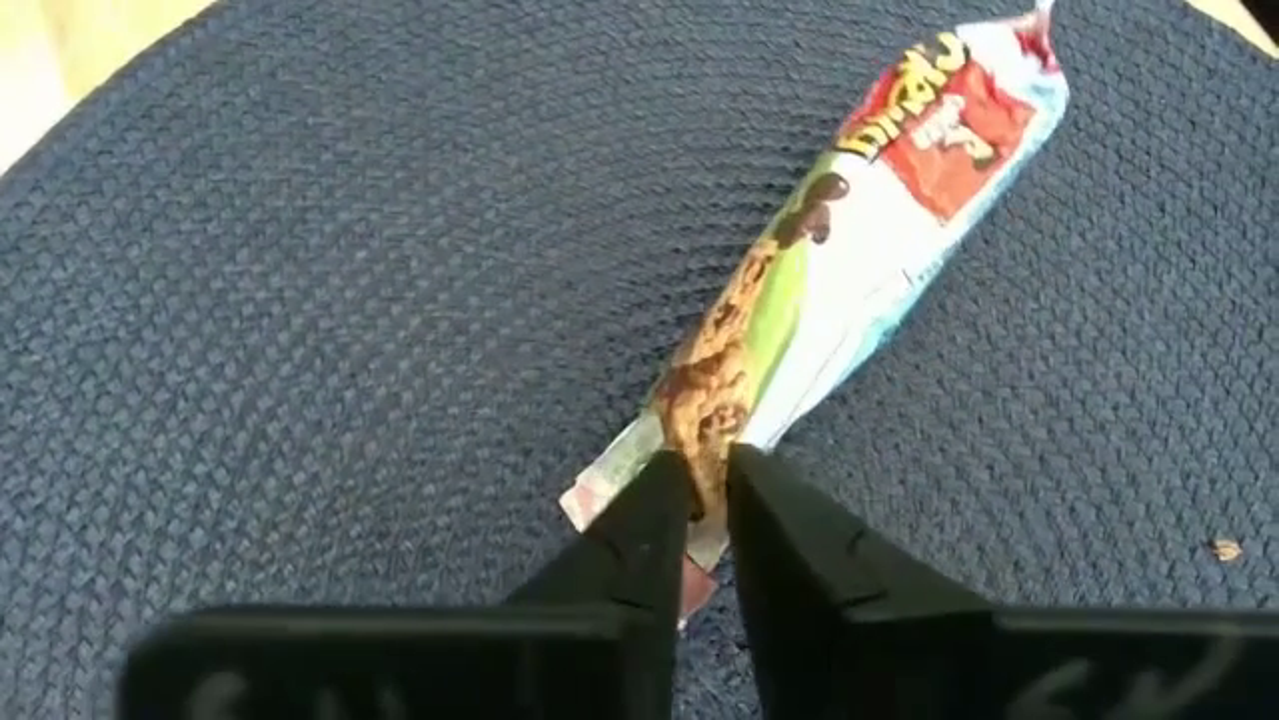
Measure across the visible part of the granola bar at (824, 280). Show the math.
Physical size ≈ 3.1 cm
Edges: (762, 234), (893, 332)
Size in pixels = √((893 − 762)² + (332 − 234)²) = 164 px
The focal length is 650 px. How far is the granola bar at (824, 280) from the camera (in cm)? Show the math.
Depth = focal length × physical size / size in pixels = 650 × 3.1 / 164 = 12.3 cm
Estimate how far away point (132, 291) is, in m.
0.14
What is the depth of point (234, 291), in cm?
14.1
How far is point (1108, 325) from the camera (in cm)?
14.0
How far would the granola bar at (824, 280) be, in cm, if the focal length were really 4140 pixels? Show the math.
Depth = focal length × physical size / size in pixels = 4140 × 3.1 / 164 = 78.3 cm
